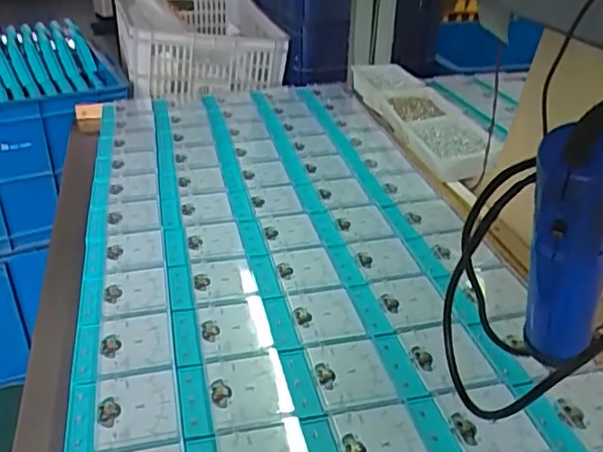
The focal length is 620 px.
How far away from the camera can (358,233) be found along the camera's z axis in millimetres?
937

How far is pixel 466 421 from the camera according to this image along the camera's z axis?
623 mm

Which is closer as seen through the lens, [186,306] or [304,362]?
[304,362]

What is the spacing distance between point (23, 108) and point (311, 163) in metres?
0.714

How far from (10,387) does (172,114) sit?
0.939 metres

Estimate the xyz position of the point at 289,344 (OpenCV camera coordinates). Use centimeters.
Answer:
(-1.4, 13.8, 72.4)

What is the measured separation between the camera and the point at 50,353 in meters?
1.644

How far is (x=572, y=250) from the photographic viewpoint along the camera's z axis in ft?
1.079

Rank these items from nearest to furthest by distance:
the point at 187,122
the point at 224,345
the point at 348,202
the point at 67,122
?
1. the point at 224,345
2. the point at 348,202
3. the point at 187,122
4. the point at 67,122

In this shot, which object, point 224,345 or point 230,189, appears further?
point 230,189

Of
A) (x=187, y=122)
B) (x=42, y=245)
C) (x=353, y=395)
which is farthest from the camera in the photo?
(x=42, y=245)

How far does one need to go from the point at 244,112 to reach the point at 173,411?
85.3cm

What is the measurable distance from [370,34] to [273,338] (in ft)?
3.399

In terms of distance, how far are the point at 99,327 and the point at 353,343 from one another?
30.4cm

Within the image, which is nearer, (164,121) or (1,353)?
(164,121)

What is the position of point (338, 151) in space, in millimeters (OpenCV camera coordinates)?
(70, -141, 1176)

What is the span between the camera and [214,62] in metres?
1.568

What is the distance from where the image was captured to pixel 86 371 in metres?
0.682

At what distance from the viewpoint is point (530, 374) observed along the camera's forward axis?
68.0 centimetres

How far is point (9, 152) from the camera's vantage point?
4.673 feet

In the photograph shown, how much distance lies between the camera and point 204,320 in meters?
0.760

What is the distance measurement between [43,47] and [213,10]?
0.559m

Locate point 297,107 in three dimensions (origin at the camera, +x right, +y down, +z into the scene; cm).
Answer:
(-0.8, -25.6, 134.3)
